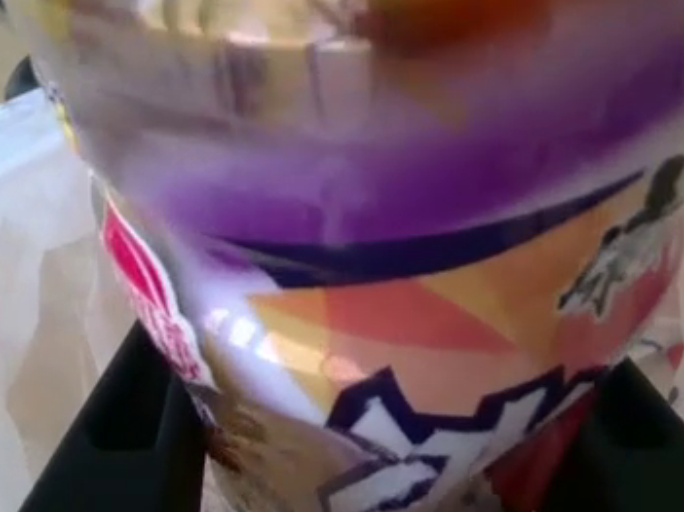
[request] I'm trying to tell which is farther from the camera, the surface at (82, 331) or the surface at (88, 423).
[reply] the surface at (82, 331)
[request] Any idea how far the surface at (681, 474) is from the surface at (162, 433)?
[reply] 2.5 inches
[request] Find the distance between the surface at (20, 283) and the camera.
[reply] 7.2 inches
